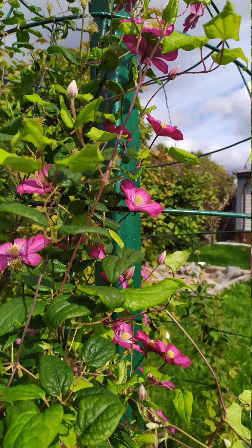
**Question:** Compare the depth of the green leaf seen at <151, 294> and the pink clematis flower seen at <148, 52>. Which is farther?
(A) the green leaf (B) the pink clematis flower
**Answer:** (B) the pink clematis flower

**Question:** At what distance from the camera does the reddish vine stem seen at <26, 325> appear?
(A) 57.1 cm (B) 95.9 cm
**Answer:** (A) 57.1 cm

**Question:** For this image, is the pink petal seen at <31, 243> less than 40 cm away from the camera?
(A) Yes (B) No
**Answer:** (B) No

**Question:** How far does the camera sit from pixel <32, 369>?
(A) 139.6 cm (B) 66.9 cm
**Answer:** (B) 66.9 cm

**Question:** Looking at this photo, what's the depth of pixel <138, 204>?
(A) 54.3 cm (B) 78.6 cm
**Answer:** (B) 78.6 cm

**Question:** distance camera pixel <22, 314>
(A) 59.7 cm (B) 27.7 cm
**Answer:** (A) 59.7 cm

**Question:** Pixel <33, 253> — depth?
(A) 51.0 cm (B) 101.6 cm (C) 72.0 cm (D) 143.3 cm
**Answer:** (C) 72.0 cm

